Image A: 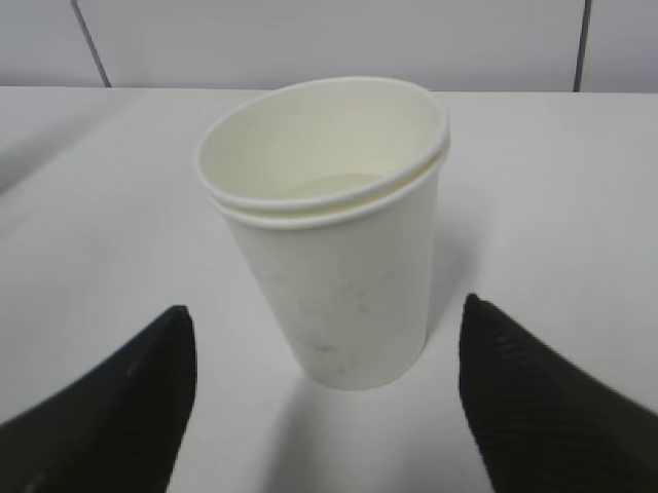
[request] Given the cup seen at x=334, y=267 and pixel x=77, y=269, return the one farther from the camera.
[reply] Pixel x=77, y=269
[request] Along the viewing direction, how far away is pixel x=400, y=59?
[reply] 0.375m
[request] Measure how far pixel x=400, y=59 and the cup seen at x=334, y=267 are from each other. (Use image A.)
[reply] 0.284m
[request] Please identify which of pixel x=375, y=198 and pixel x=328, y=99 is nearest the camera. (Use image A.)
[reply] Pixel x=375, y=198
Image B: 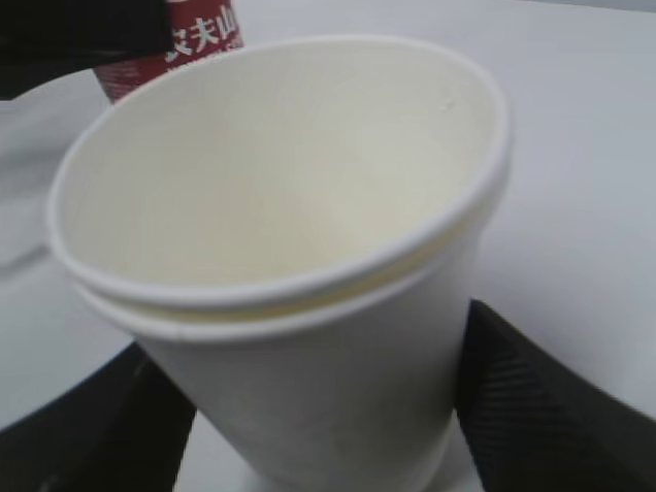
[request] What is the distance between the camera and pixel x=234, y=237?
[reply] 0.125m
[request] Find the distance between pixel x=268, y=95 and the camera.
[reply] 0.113m
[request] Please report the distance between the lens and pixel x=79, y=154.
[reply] 0.086m
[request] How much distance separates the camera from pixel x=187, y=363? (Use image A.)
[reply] 0.112m
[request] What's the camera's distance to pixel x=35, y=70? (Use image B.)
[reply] 0.178m
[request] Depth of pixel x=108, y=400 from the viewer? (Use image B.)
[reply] 0.080m
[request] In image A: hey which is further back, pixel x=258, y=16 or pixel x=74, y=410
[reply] Pixel x=258, y=16
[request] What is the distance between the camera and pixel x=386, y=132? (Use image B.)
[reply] 0.110m
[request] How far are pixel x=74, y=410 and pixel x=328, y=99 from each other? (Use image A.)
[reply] 0.127m
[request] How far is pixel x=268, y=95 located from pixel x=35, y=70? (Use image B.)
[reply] 0.115m
